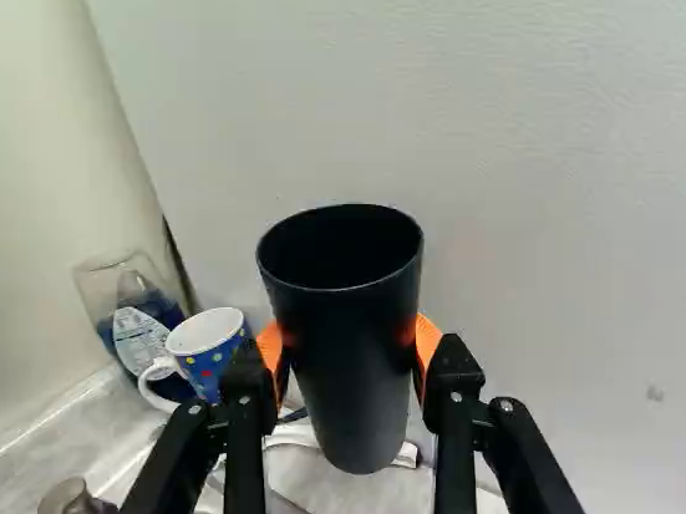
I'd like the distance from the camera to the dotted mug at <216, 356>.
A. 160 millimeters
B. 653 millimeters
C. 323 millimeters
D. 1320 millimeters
C.
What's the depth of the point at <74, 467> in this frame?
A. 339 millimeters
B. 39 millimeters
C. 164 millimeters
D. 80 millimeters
A.
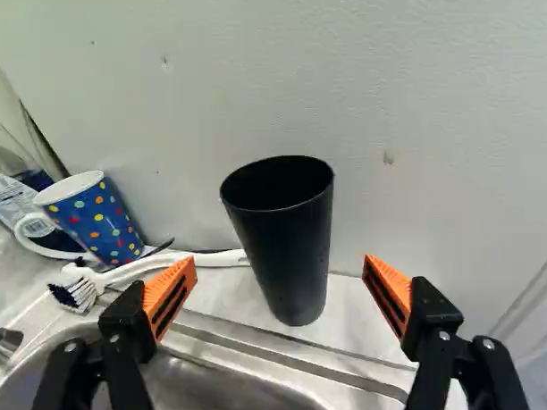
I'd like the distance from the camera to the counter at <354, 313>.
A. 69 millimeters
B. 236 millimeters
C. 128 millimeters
B.
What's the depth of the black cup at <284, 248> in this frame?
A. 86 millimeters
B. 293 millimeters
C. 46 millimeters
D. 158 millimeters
D.
